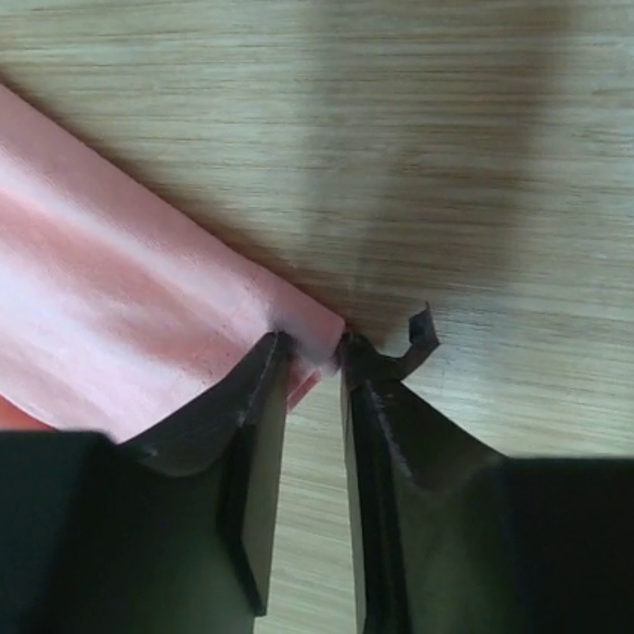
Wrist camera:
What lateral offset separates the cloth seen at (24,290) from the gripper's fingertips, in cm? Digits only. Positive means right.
-7.9
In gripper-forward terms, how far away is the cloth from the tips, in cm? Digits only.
1.6
